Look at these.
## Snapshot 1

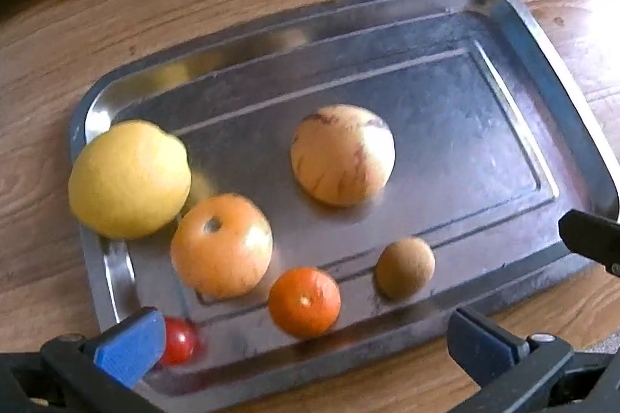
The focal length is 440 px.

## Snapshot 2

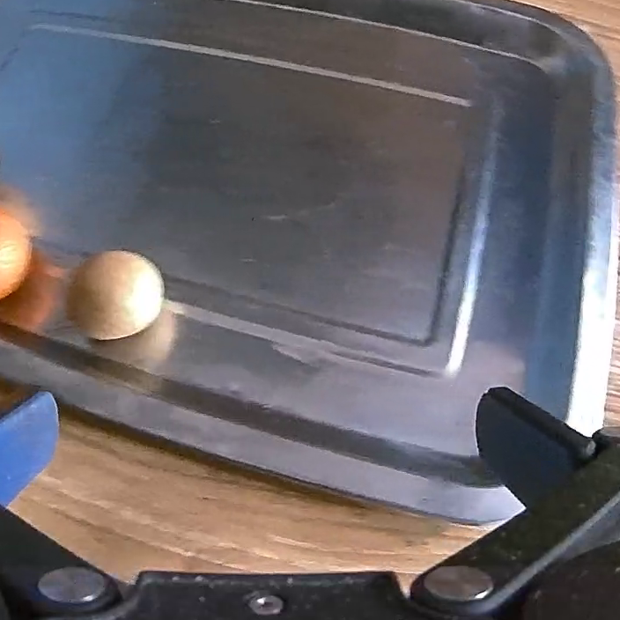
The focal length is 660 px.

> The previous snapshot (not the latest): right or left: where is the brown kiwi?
Right.
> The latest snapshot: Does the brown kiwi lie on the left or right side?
Left.
